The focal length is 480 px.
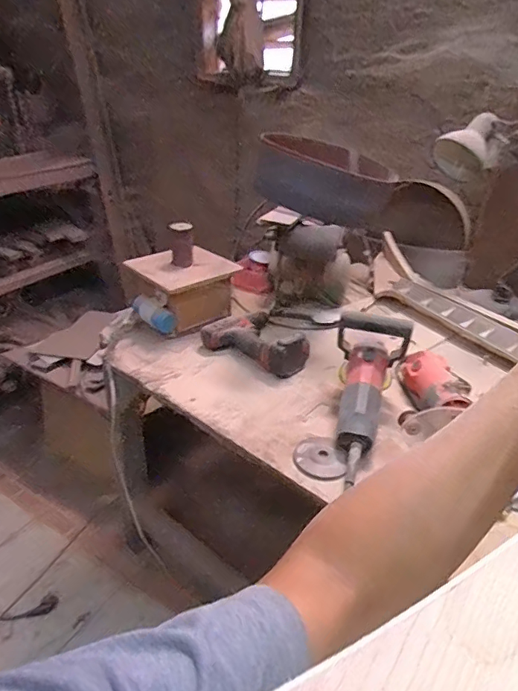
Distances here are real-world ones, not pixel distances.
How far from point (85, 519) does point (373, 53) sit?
1604 millimetres

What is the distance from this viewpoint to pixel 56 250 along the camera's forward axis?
6.500 feet

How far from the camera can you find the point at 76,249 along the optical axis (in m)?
2.060

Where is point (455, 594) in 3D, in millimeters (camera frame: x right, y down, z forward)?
(56, 71, 137)

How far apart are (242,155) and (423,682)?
169.1 cm

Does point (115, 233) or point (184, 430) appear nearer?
point (184, 430)

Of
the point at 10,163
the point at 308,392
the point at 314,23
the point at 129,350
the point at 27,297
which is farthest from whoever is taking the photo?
the point at 27,297

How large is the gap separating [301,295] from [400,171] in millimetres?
527

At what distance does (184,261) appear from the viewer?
1.076 metres

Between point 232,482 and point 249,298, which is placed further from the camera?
point 232,482

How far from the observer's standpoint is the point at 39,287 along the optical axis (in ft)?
6.567

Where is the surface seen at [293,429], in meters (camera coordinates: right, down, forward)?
(0.058, 0.141, 0.803)

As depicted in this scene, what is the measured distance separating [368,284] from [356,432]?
665 mm

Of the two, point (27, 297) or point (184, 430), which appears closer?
point (184, 430)

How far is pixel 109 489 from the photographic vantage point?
1.530m

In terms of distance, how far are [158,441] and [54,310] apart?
39.09 inches

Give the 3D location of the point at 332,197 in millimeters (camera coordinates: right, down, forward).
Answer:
(190, -383, 1238)

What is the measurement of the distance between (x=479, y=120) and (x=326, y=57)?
1.755 ft

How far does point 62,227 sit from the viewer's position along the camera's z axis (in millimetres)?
1930

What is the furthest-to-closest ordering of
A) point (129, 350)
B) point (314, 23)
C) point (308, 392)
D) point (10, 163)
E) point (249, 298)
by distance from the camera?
point (10, 163) → point (314, 23) → point (249, 298) → point (129, 350) → point (308, 392)

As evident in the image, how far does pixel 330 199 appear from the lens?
1242 mm

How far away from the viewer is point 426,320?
3.693 feet

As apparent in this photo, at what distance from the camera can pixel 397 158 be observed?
52.11 inches
